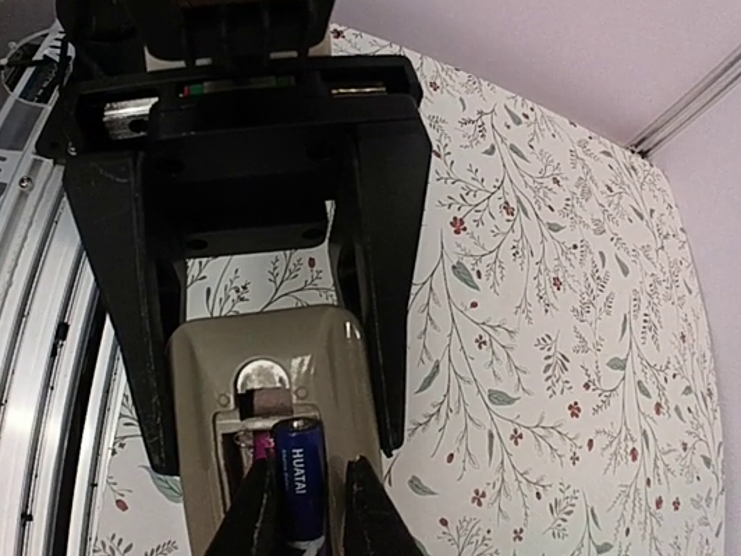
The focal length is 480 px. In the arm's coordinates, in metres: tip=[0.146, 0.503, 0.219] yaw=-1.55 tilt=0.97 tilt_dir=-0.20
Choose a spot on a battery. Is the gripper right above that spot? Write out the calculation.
Battery: pixel (298, 441)
Spot straight below the gripper: (208, 469)
Gap right in the picture ≈ -0.005 m (measured in the arm's xy plane; from this camera angle, the point appears right of the landing spot)
Gap up in the picture ≈ 0.007 m
Picture right, in the arm's axes = (cos(yaw), sin(yaw)) = (cos(-1.55), sin(-1.55)) = (0.021, -1.000)
Picture up, in the arm's axes = (-sin(yaw), cos(yaw)) = (1.000, 0.021)
Move = gap right · picture right + gap up · picture up = -0.005 · (0.021, -1.000) + 0.007 · (1.000, 0.021) = (0.007, 0.005) m
New position = tip + move = (0.146, 0.503) + (0.007, 0.005) = (0.153, 0.508) m
Length of the move = √(0.007² + 0.005²) = 0.009 m
Lined up (within 0.02 m)? 0.009 < 0.02, so yes
